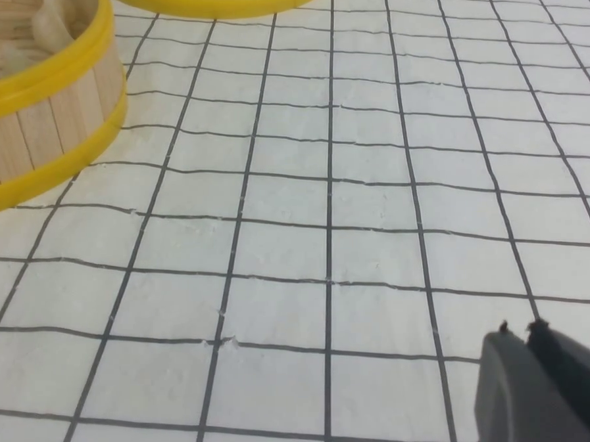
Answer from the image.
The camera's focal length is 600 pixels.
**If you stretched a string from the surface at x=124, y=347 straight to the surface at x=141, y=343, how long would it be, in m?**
0.007 metres

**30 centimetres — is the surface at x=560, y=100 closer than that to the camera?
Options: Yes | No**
No

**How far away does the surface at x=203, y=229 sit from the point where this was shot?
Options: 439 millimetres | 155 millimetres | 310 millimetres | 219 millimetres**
310 millimetres

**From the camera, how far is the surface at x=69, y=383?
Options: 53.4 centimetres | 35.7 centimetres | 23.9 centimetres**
23.9 centimetres

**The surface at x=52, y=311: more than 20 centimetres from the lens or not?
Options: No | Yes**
Yes

